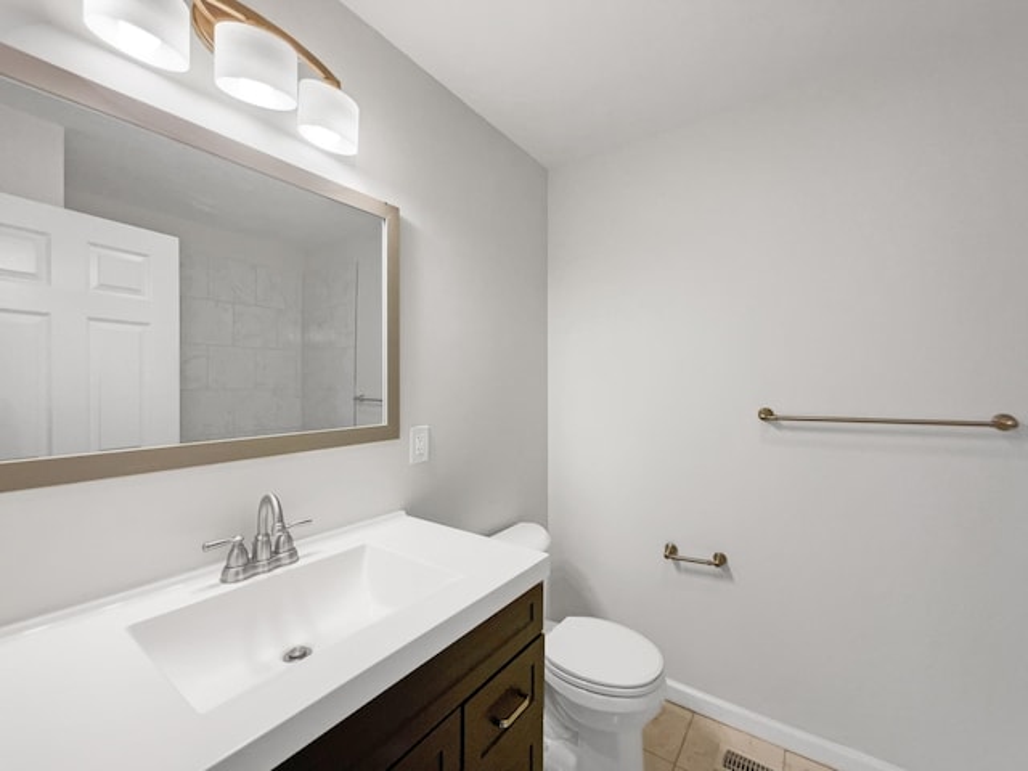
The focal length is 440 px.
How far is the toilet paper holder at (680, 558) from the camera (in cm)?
172.8
